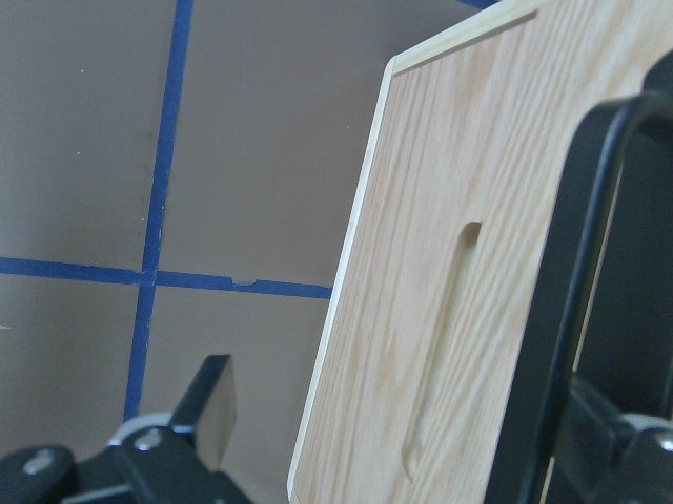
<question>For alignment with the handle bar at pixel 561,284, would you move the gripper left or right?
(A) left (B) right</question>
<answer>B</answer>
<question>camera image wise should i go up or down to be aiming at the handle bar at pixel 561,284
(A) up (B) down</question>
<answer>A</answer>
